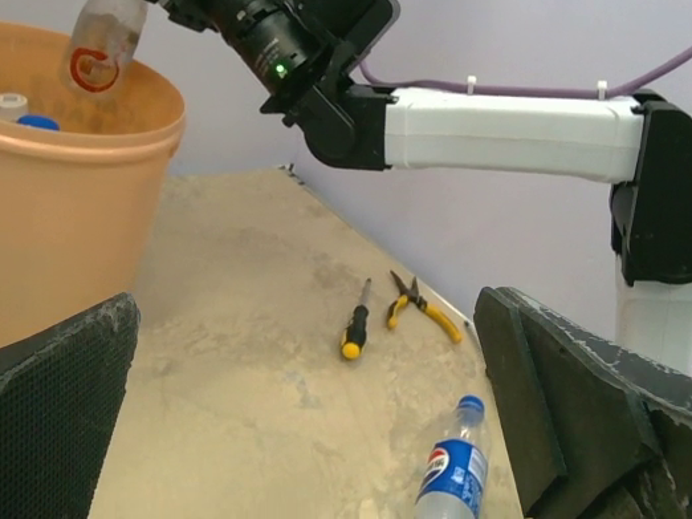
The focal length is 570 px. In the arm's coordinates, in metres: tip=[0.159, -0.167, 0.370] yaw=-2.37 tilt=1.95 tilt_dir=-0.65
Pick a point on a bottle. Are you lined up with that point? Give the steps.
Bottle: pixel (458, 482)
Going straight down, the gripper lands: below the picture
Offset right in the picture ≈ 0.229 m
Offset up in the picture ≈ 0.233 m
Picture right, in the arm's axes = (cos(yaw), sin(yaw)) = (cos(-2.37), sin(-2.37)) = (-0.717, -0.697)
Picture up, in the arm's axes = (-sin(yaw), cos(yaw)) = (0.697, -0.717)
Move = offset right * picture right + offset up * picture up = 0.229 * (-0.717, -0.697) + 0.233 * (0.697, -0.717) = (-0.002, -0.327) m
Goal = tip + move = (0.159, -0.167) + (-0.002, -0.327) = (0.157, -0.494) m
Distance to move = sqrt((-0.002)^2 + (-0.327)^2) = 0.327 m
Lined up (within 0.02 m)? 0.327 >= 0.02, so no
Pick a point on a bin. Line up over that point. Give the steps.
Bin: pixel (24, 201)
Going straight down, the gripper lands: below the picture
Offset right in the picture ≈ -0.184 m
Offset up in the picture ≈ 0.260 m
Picture right, in the arm's axes = (cos(yaw), sin(yaw)) = (cos(-2.37), sin(-2.37)) = (-0.717, -0.697)
Picture up, in the arm's axes = (-sin(yaw), cos(yaw)) = (0.697, -0.717)
Move = offset right * picture right + offset up * picture up = -0.184 * (-0.717, -0.697) + 0.260 * (0.697, -0.717) = (0.313, -0.058) m
Goal = tip + move = (0.159, -0.167) + (0.313, -0.058) = (0.472, -0.225) m
Distance to move = sqrt(0.313^2 + (-0.058)^2) = 0.318 m
Lined up before moving (within 0.02 m)? 0.318 >= 0.02, so no
